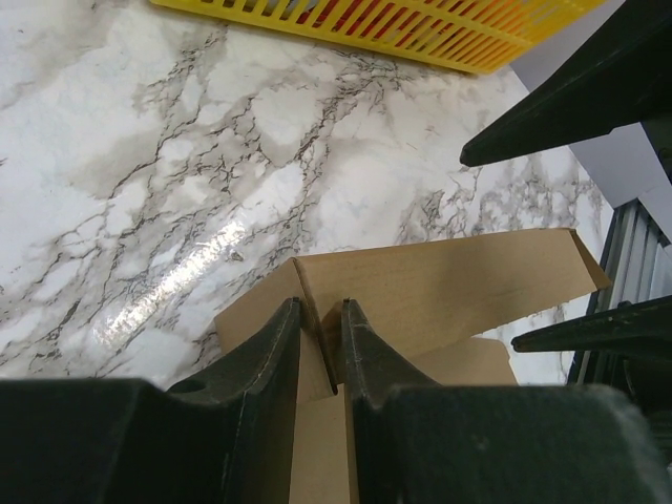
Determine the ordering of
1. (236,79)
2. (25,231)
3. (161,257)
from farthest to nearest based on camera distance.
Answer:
1. (236,79)
2. (161,257)
3. (25,231)

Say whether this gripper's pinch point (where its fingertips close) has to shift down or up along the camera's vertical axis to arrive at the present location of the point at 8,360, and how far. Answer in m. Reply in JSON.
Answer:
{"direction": "down", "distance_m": 0.024}

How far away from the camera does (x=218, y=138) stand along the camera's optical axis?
0.26 metres

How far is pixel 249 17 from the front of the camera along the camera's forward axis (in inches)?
11.13

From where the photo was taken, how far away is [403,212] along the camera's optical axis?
1.077 feet

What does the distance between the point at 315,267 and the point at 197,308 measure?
0.10 m

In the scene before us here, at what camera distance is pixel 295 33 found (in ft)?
1.03

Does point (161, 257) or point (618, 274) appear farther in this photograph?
point (618, 274)

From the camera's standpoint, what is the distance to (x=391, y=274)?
0.555 ft

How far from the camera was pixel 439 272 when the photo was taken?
18.6 centimetres

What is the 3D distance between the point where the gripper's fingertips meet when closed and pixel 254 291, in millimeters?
40

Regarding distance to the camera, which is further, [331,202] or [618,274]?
[618,274]

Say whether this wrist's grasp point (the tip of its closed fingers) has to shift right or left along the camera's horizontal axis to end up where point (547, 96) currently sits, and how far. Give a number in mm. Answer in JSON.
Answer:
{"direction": "right", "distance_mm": 82}

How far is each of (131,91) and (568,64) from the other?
22.2 centimetres

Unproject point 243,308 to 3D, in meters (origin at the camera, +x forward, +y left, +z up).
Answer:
(0.187, 0.044, -0.023)

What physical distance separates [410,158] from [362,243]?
109 mm

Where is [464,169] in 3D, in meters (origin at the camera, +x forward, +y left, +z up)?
(0.398, -0.122, 0.085)

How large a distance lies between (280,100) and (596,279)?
0.821ft

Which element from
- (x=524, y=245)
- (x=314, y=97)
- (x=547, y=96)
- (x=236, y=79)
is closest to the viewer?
(x=547, y=96)

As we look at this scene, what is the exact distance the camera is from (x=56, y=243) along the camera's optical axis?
189 mm

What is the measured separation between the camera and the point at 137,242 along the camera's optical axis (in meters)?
0.21

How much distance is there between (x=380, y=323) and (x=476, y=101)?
386 mm

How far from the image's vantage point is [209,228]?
0.23 metres

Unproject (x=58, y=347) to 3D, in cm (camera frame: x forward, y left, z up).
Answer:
(17.6, 12.2, -3.9)

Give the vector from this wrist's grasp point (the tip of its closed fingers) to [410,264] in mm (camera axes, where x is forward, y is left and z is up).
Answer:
(28, -37, 16)

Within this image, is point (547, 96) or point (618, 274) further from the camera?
point (618, 274)

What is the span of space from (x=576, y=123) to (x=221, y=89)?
0.21 m
